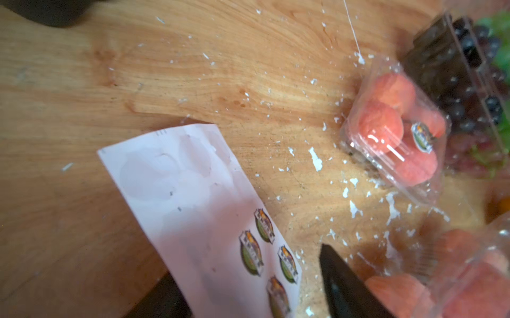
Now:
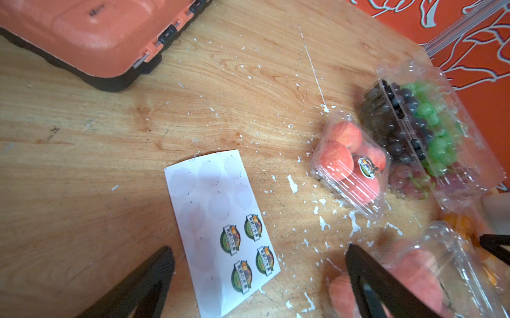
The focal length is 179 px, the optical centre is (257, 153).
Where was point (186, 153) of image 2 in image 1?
[170, 118]
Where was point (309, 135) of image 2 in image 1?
[338, 94]
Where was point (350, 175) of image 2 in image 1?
[397, 147]
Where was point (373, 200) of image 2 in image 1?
[426, 181]
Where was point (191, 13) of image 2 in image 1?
out of view
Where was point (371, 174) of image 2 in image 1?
[428, 146]
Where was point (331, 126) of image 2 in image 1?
[372, 80]
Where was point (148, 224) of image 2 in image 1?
[119, 217]
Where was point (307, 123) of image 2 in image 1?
[336, 77]
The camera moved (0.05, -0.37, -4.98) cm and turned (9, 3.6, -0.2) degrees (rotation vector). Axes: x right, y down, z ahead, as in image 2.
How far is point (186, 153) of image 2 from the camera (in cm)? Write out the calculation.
Same point in image 1: (170, 118)
Lens distortion: small
Without the rotation = (170, 118) rotated by (-9, -3.6, 0.2) degrees = (157, 146)
Parallax in x = 157 - 186 = -29 px
Pixels from centre = 157 - 257 = -100 px
Depth = (focal length * move right - pixels from centre * move ahead) / parallax = (179 * 0.05 - (-100) * (-4.98)) / (-29) = (8.95 - 498) / (-29) = -489.05 / (-29) = 16.9 cm
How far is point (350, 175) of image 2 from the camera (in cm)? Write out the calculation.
Same point in image 1: (397, 147)
Lens distortion: small
Without the rotation = (397, 147) rotated by (-9, -3.6, 0.2) degrees = (381, 175)
Parallax in x = 381 - 350 = 31 px
Pixels from centre = 381 - 257 = 124 px
Depth = (focal length * move right - pixels from centre * move ahead) / parallax = (179 * 0.05 - 124 * (-4.98)) / 31 = (8.95 - (-617.52)) / 31 = 626.47 / 31 = 20.2 cm
